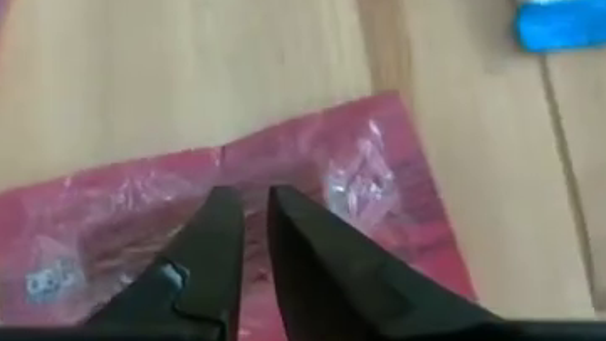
spatial distance the surface at column 93, row 262 to the surface at column 578, row 71: 13.2 centimetres
camera depth of the surface at column 165, row 331: 3.6 centimetres
distance camera to the surface at column 386, row 93: 14.5 centimetres
sensor-to-surface at column 86, row 197 distance: 13.3 centimetres
range to the surface at column 333, row 71: 14.4 centimetres
